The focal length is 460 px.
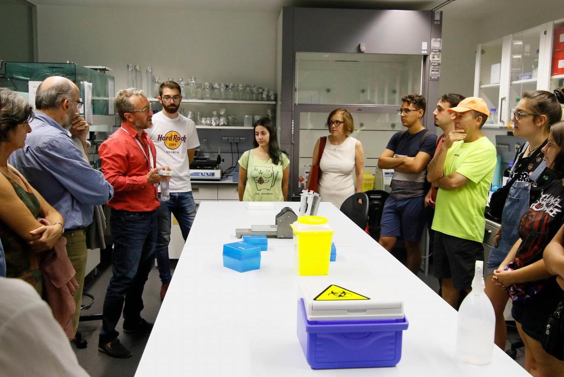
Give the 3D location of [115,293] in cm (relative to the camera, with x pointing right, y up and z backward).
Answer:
(-95, -60, -261)

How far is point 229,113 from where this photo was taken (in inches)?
208

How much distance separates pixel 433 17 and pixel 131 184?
3469mm

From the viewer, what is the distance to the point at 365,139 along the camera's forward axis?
194 inches

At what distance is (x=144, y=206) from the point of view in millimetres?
2690

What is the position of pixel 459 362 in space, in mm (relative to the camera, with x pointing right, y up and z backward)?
(457, -446, -1193)

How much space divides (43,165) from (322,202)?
82.0 inches

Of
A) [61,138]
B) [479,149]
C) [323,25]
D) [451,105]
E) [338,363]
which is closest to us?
[338,363]

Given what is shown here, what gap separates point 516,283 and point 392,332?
1.00m

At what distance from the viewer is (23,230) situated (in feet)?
5.62

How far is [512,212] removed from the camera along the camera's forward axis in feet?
7.70

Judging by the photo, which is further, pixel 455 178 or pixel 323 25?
pixel 323 25

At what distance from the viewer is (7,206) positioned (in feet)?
5.49

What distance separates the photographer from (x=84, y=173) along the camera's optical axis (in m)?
2.12

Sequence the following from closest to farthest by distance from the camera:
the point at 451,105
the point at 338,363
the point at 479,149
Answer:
1. the point at 338,363
2. the point at 479,149
3. the point at 451,105

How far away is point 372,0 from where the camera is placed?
14.8 ft

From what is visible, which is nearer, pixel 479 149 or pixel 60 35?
pixel 479 149

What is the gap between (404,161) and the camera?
3422 millimetres

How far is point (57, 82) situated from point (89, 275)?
2.33 meters

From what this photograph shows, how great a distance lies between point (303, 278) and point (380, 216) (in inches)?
110

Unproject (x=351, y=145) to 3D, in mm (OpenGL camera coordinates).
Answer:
(579, 353, -3801)

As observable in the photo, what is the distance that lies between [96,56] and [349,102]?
2886mm

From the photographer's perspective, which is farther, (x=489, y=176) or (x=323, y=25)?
(x=323, y=25)
